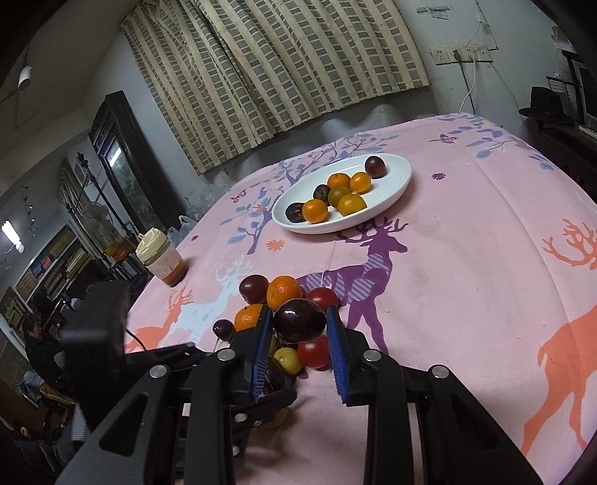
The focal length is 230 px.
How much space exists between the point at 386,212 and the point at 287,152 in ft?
3.372

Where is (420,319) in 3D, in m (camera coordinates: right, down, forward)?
(0.103, 0.055, 0.172)

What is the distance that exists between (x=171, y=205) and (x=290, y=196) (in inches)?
58.55

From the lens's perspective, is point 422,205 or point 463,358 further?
point 422,205

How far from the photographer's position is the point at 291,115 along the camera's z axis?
910mm

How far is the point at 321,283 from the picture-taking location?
26.2 centimetres

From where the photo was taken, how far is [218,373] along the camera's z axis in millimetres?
67

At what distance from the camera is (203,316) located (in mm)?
319

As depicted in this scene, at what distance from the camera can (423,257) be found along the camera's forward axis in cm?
21.8

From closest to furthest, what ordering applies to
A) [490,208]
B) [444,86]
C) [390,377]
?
[390,377] < [490,208] < [444,86]

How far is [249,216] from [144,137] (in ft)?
5.007

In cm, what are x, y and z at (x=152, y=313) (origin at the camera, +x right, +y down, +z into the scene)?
(-31.5, 12.6, 40.5)

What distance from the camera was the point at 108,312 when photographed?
83mm

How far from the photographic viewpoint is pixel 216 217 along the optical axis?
2.123ft

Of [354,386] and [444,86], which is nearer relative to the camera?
[354,386]

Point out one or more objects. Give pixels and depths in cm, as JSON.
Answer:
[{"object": "dark cherry", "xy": [299, 322], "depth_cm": 11.2}]

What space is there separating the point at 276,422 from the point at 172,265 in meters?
0.406

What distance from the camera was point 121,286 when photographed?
11.1 centimetres
